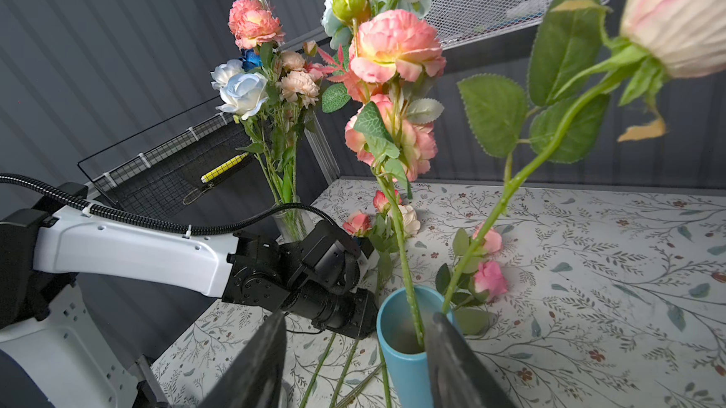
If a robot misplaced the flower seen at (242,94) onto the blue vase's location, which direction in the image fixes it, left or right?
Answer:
Left.
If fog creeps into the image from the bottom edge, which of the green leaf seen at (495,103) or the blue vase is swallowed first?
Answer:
The blue vase.
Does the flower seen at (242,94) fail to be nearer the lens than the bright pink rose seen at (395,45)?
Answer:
Yes.
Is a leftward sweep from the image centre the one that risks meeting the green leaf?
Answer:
No.
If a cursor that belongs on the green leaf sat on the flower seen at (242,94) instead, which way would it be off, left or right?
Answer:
Left.
